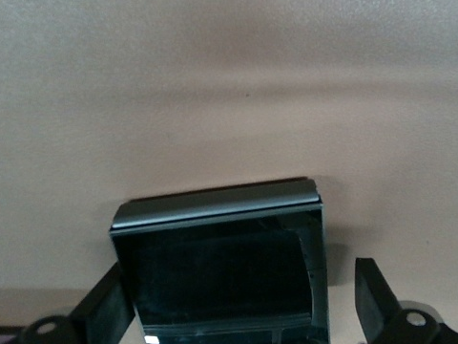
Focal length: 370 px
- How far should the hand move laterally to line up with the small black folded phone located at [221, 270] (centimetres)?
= left: 0.7
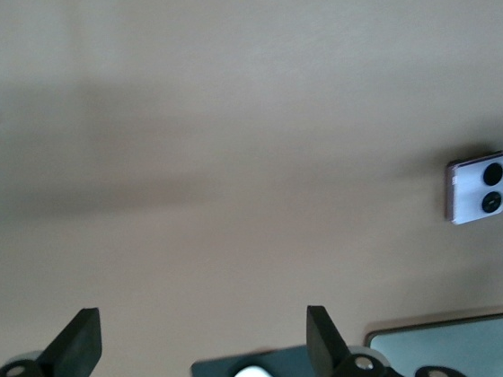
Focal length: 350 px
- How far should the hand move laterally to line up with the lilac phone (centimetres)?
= right: 33.5
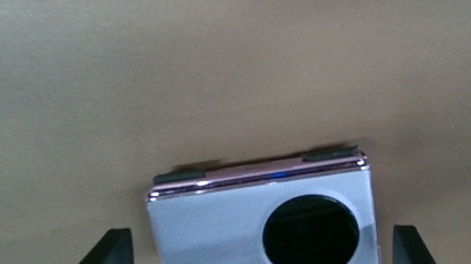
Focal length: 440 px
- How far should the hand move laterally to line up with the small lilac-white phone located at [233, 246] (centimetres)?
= left: 1.0
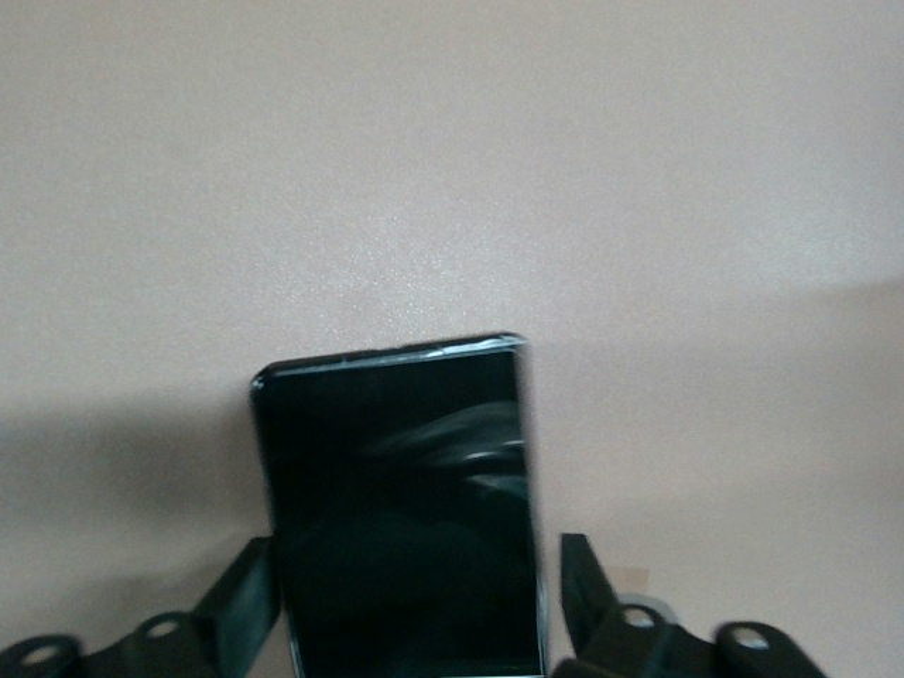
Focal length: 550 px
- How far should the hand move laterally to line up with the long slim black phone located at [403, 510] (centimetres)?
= left: 0.3
